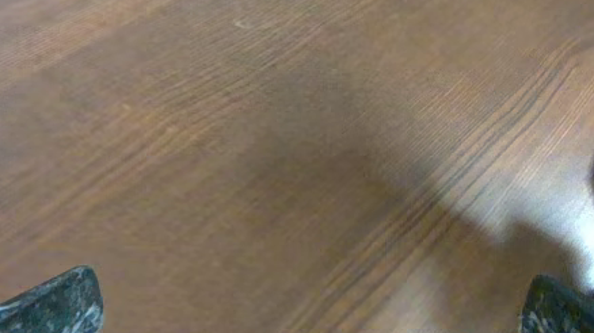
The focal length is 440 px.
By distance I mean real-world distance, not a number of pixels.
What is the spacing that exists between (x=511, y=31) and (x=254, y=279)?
0.336m

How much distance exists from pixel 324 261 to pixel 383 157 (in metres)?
0.091

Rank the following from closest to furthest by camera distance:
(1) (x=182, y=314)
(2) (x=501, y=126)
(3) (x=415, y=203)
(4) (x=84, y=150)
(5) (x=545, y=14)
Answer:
1. (1) (x=182, y=314)
2. (4) (x=84, y=150)
3. (3) (x=415, y=203)
4. (2) (x=501, y=126)
5. (5) (x=545, y=14)

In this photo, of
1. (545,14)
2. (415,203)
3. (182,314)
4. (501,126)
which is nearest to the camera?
(182,314)

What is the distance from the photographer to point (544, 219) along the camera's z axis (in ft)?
1.078

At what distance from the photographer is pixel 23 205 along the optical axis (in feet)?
0.890

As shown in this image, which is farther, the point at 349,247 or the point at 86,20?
the point at 86,20

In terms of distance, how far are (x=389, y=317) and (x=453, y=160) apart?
131 mm

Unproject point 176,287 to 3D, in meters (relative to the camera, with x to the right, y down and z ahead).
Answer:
(-0.070, 0.071, 0.267)

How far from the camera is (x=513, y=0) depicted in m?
0.429

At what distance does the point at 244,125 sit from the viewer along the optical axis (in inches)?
12.51

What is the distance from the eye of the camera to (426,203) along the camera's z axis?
317mm

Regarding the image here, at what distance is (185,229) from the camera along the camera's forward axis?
281 mm

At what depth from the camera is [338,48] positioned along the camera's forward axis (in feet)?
1.188

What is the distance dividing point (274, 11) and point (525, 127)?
23.5 cm

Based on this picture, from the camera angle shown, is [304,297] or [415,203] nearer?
[304,297]

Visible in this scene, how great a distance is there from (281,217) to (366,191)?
6.4cm

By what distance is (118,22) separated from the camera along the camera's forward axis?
335 mm

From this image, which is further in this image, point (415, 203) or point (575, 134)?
point (575, 134)

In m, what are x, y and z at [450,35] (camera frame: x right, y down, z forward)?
(0.142, -0.120, 0.391)

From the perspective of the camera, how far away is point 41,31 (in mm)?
320

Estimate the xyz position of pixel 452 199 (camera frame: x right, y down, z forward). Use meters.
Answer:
(0.115, 0.024, 0.322)

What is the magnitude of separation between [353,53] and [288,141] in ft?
0.339
